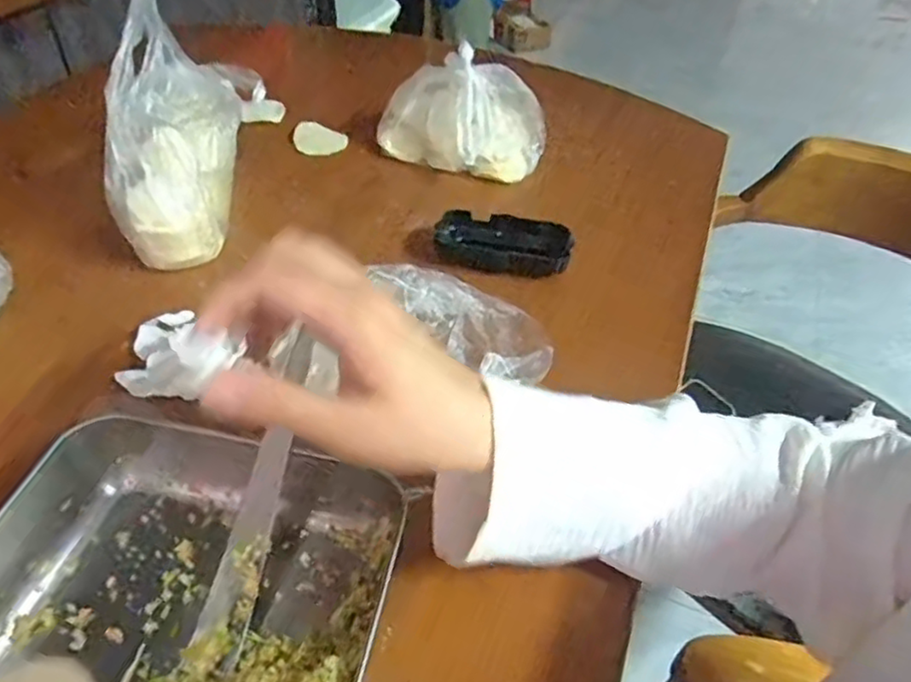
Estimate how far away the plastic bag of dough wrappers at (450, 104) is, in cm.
65.6
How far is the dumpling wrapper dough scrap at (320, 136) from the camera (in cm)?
69.3
